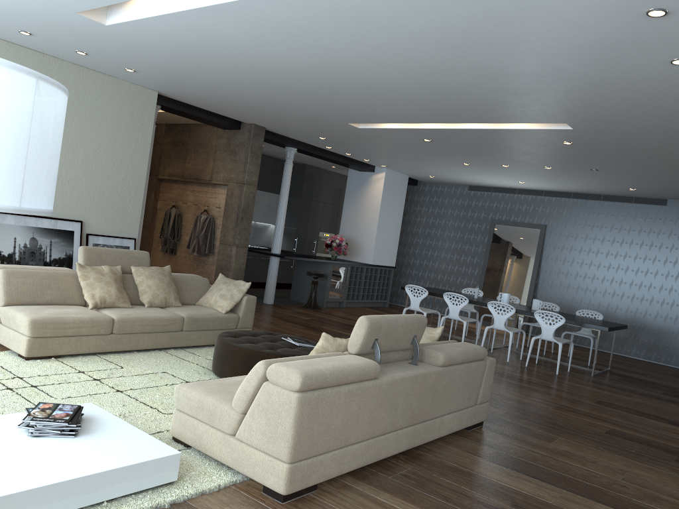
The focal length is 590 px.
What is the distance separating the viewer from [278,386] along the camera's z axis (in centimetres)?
313

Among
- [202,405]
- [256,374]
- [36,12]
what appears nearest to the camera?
[256,374]

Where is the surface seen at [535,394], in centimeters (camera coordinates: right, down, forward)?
(220, 157, 661)

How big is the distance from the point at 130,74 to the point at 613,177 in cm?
728

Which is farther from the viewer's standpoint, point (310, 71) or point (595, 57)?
point (310, 71)

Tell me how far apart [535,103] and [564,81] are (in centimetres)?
81

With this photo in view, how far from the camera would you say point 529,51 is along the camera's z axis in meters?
4.38

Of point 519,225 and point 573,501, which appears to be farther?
point 519,225

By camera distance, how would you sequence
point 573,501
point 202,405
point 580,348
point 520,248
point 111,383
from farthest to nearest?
point 520,248 → point 580,348 → point 111,383 → point 573,501 → point 202,405

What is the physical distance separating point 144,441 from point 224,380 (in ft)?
2.49

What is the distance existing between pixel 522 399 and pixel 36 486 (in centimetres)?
496

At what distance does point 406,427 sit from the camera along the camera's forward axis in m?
3.96

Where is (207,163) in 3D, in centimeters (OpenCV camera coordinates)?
(-223, -155, 998)

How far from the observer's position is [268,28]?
4.75 metres

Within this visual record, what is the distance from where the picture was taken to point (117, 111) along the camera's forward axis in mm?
7532

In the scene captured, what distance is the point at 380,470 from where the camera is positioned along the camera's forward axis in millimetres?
3707

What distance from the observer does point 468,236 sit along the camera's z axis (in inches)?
517

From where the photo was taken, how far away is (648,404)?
22.8ft

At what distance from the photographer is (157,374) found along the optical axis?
5043mm

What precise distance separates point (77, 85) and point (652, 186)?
8.72 meters

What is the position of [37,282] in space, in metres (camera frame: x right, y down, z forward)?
(-2.79, 0.26, 5.42)

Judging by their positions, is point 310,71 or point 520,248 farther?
point 520,248

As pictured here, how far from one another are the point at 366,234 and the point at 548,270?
3.81 metres
